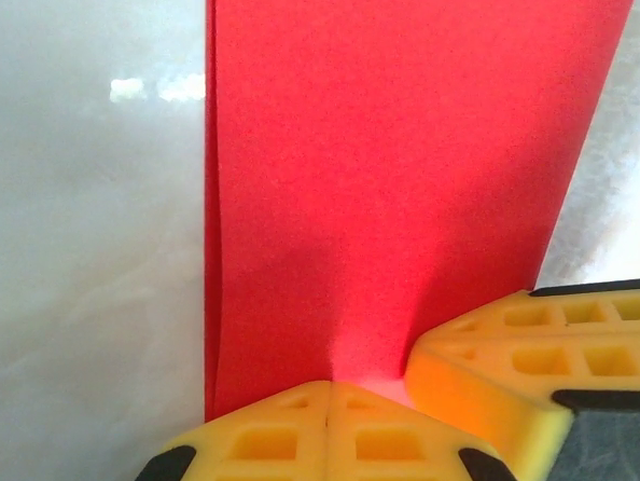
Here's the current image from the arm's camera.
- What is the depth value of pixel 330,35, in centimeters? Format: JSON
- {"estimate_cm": 6.1}
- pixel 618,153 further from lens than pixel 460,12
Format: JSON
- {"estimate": true}
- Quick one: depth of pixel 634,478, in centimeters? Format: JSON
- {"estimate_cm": 6.0}
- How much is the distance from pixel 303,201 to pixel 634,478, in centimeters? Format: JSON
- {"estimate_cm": 6.4}
